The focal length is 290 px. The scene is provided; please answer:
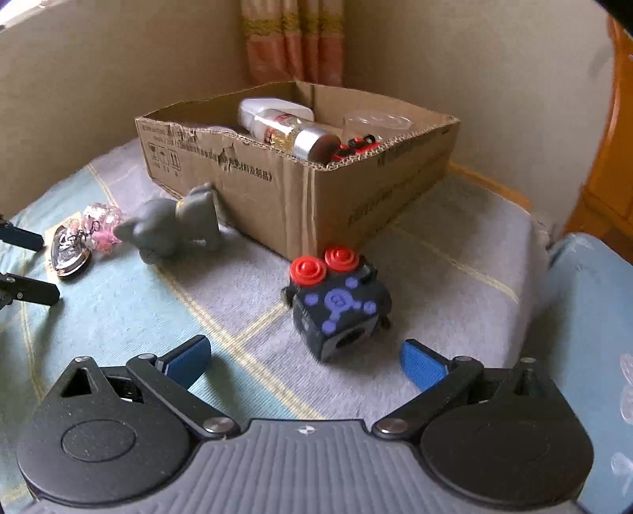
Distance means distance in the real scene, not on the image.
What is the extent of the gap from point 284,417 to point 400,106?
0.346m

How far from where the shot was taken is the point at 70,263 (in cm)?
19.0

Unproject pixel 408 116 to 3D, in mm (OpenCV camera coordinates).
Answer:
(123, -188, 306)

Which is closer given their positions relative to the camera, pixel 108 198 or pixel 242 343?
pixel 242 343

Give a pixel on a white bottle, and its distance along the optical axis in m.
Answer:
(273, 113), 0.258 m

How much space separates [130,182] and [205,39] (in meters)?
0.532

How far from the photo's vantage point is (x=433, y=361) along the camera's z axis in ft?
0.335

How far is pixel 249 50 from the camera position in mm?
604

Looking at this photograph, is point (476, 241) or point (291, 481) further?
point (476, 241)

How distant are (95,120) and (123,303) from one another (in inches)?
22.86

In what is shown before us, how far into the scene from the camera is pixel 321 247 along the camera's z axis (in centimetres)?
17.1

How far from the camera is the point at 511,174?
2.142 ft

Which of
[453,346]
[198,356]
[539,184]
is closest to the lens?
[198,356]

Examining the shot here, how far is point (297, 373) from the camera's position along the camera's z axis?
14.7cm

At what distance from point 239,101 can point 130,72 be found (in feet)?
1.340

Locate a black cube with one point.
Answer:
[338,305]

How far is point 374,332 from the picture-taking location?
0.539 ft

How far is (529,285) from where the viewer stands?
0.200 meters

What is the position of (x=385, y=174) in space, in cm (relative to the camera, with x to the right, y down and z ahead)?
(5.3, -6.5, 18.4)
